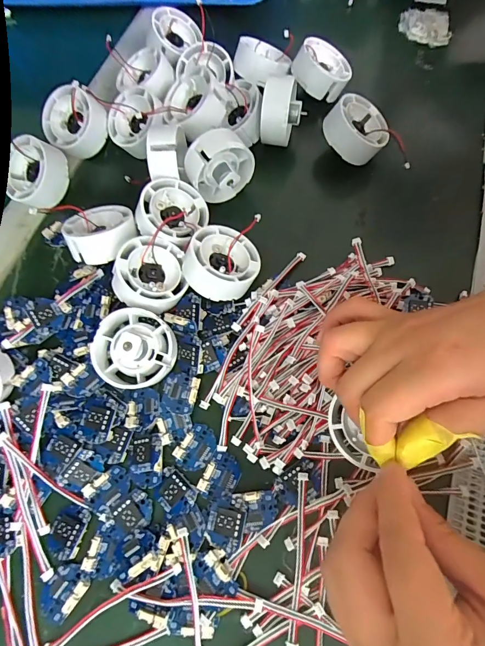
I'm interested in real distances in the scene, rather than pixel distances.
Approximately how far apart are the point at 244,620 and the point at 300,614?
0.03 meters

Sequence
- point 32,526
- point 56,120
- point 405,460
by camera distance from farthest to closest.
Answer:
point 56,120
point 32,526
point 405,460

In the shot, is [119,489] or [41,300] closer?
[119,489]

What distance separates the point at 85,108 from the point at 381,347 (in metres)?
0.32

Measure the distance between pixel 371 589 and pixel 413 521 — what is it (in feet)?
0.10

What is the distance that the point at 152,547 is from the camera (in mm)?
214

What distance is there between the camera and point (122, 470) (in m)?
0.24

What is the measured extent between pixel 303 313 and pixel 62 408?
179 millimetres

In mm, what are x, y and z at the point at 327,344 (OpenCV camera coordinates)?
(46, 12, 195)

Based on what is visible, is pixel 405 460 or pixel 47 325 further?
pixel 47 325

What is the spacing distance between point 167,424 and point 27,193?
225mm

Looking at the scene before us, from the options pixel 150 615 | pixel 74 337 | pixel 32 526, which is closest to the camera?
pixel 150 615

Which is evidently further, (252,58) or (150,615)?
(252,58)

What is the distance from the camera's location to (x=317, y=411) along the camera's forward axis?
0.774ft

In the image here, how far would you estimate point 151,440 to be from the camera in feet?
0.77

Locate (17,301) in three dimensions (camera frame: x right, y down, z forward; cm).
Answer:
(-17.8, -1.7, 28.6)

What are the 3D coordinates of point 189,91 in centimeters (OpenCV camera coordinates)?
(-4.6, -20.1, 31.4)

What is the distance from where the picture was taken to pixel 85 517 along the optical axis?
228 millimetres

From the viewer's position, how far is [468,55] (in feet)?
1.55

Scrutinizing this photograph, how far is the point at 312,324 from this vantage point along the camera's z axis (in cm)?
25.5

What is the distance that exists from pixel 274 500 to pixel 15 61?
64.3 centimetres

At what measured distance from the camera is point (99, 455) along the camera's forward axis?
23.6 cm

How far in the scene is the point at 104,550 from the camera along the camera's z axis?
0.22 meters
